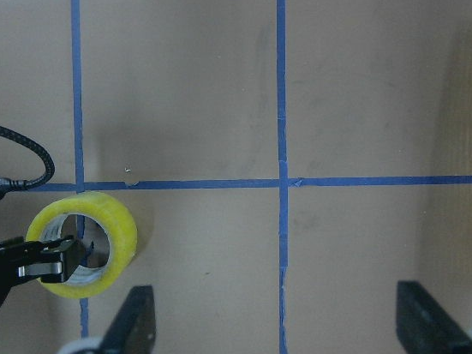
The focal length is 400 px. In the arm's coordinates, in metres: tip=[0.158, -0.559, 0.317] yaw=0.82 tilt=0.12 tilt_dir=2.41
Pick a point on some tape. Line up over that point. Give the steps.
Tape: at (101, 207)
Spot straight below the gripper: (257, 202)
Offset right in the picture: about -0.169 m
Offset up in the picture: about 0.004 m
Picture right, in the arm's axes = (cos(yaw), sin(yaw)) = (cos(0.82), sin(0.82)) = (0.682, 0.731)
Picture up, in the arm's axes = (-sin(yaw), cos(yaw)) = (-0.731, 0.682)
Move = offset right * picture right + offset up * picture up = -0.169 * (0.682, 0.731) + 0.004 * (-0.731, 0.682) = (-0.118, -0.121) m
Target = tip + move = (0.158, -0.559) + (-0.118, -0.121) = (0.040, -0.680) m
Length of the move = sqrt((-0.118)^2 + (-0.121)^2) = 0.169 m
Lined up to begin with (within 0.02 m)? 0.169 >= 0.02, so no
